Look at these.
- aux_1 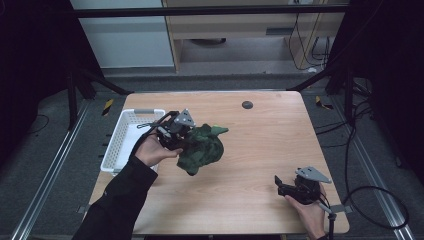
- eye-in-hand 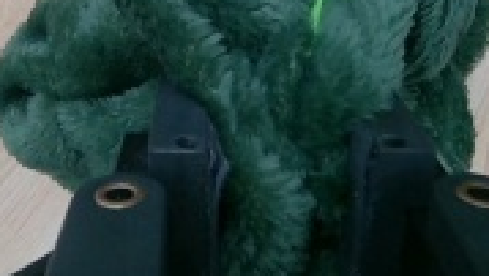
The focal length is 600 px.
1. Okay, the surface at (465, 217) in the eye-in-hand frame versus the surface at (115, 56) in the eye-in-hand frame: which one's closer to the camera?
the surface at (465, 217) in the eye-in-hand frame
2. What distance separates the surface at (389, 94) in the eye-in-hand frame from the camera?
~9cm
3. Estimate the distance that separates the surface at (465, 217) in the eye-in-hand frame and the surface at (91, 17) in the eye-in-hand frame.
~6cm
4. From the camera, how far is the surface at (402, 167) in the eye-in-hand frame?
~8cm
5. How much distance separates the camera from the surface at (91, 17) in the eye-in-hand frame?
~9cm
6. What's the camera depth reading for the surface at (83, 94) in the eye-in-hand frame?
~10cm
